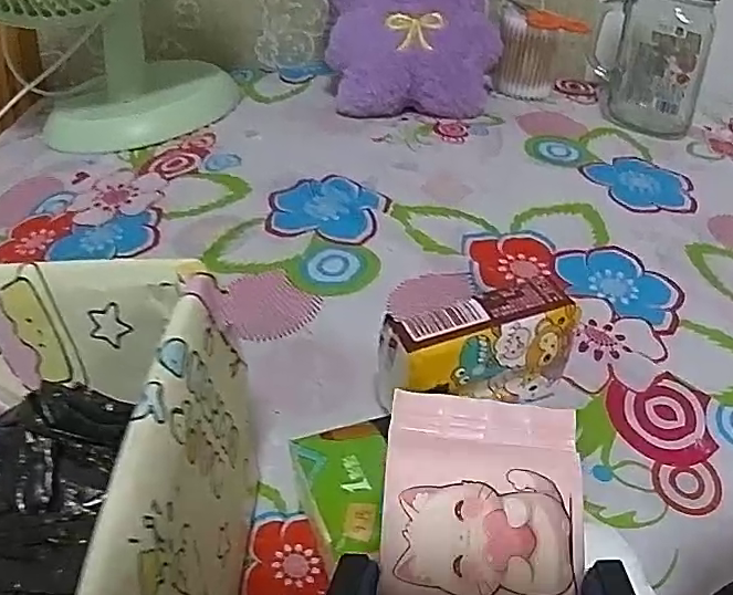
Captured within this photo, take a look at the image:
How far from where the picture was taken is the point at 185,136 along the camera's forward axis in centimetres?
51.4

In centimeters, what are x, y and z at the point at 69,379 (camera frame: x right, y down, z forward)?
(-9.8, 2.3, 20.6)

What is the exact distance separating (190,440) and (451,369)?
0.366ft

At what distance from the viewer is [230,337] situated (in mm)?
200

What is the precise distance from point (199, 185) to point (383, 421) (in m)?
0.266

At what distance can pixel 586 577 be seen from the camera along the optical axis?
0.111 metres

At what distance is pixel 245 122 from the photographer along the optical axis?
1.737 ft

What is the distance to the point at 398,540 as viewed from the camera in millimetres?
119

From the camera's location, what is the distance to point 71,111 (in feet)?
1.725

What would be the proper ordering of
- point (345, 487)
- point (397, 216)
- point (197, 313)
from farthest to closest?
point (397, 216) > point (345, 487) > point (197, 313)

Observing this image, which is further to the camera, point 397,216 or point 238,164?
point 238,164

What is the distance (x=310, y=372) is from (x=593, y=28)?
0.505 meters

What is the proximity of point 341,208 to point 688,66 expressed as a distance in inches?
12.41

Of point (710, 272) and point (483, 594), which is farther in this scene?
point (710, 272)

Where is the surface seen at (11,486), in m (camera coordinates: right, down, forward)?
(-0.097, 0.046, 0.160)

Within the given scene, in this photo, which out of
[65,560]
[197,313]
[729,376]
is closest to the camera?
[65,560]

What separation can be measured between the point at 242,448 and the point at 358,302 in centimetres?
13.5

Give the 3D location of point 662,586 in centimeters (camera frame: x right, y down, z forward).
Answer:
(10.1, 9.9, 20.4)

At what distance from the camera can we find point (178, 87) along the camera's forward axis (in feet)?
1.787

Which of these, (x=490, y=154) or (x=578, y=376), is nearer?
(x=578, y=376)

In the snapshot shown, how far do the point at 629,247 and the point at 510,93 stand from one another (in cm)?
25.6

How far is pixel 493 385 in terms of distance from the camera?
0.260m

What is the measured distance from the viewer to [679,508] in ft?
0.757
